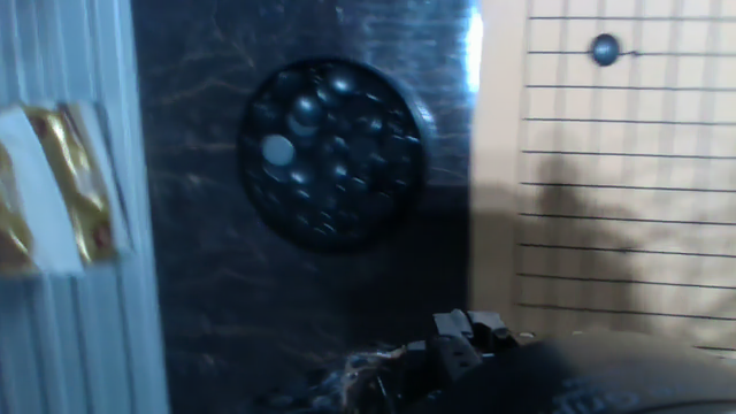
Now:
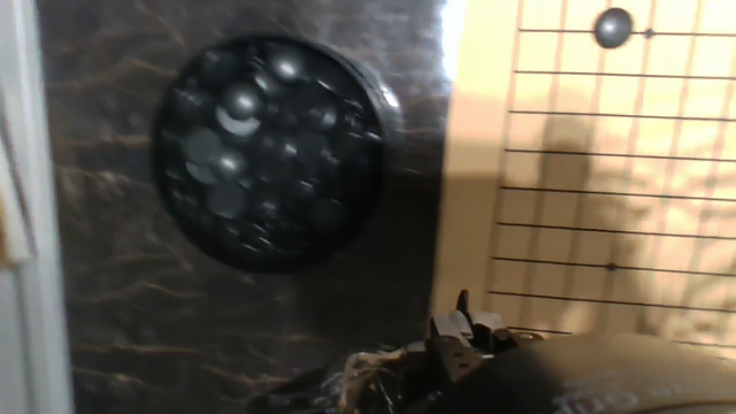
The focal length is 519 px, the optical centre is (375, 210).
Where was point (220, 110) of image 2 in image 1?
[290, 119]
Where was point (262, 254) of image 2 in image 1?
[328, 238]
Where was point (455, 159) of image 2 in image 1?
[480, 157]
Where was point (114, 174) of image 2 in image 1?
[199, 177]
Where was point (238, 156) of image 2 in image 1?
[305, 158]
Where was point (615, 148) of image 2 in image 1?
[612, 147]
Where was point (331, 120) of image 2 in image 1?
[378, 126]
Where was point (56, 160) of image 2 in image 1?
[150, 165]
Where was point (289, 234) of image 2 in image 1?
[345, 219]
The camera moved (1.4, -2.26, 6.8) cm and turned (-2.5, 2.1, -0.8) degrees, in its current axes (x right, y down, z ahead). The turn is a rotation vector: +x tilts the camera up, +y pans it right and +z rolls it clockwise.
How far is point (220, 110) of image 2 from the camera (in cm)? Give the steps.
In image 1: (290, 119)
Lens distortion: small
With the camera's turn undone = (290, 119) rotated by (2.5, -2.1, 0.8) degrees = (271, 93)
Disparity in x = 271 − 220 = 51 px
Pixels from centre = 271 − 375 = -104 px
Depth = (focal length × move right − pixels from centre × move ahead) ÷ disparity = (519 × 1.4 − (-104) × 6.8) ÷ 51 = (726.6 − (-707.2)) ÷ 51 = 1433.8 ÷ 51 = 28.1 cm
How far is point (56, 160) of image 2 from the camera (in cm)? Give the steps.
In image 1: (150, 165)
Lens distortion: small
With the camera's turn undone = (150, 165) rotated by (2.5, -2.1, 0.8) degrees = (127, 138)
Disparity in x = 127 − 56 = 71 px
Pixels from centre = 127 − 375 = -248 px
Depth = (focal length × move right − pixels from centre × move ahead) ÷ disparity = (519 × 1.4 − (-248) × 6.8) ÷ 71 = (726.6 − (-1686.4)) ÷ 71 = 2413 ÷ 71 = 34.0 cm
